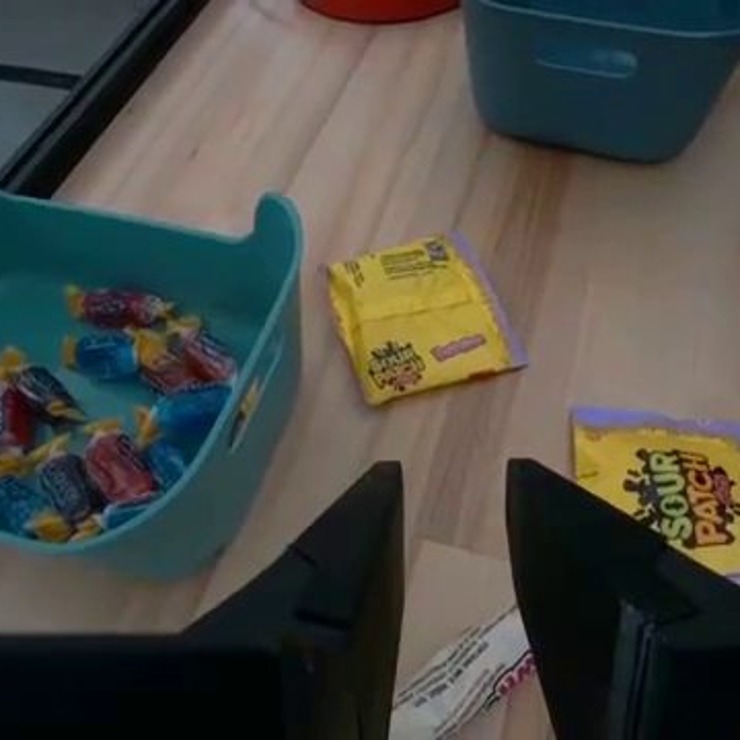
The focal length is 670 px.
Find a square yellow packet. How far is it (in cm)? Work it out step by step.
Position in the image: (428, 338)
Endpoints: (342, 338), (497, 296)
Apparent size = sqrt((497 - 342)^2 + (338 - 296)^2) = 161 px
Real size ≈ 7.4 cm
Distance = focal length * real size / apparent size = 670 * 7.4 / 161 = 30.8 cm
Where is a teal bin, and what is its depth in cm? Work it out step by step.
Position in the image: (601, 72)
Endpoints: (471, 81), (726, 81)
Apparent size = 726 - 471 = 255 px
Real size ≈ 12.1 cm
Distance = focal length * real size / apparent size = 670 * 12.1 / 255 = 31.8 cm
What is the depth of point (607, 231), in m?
0.327
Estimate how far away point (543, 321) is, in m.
0.300
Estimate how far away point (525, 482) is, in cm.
9.5
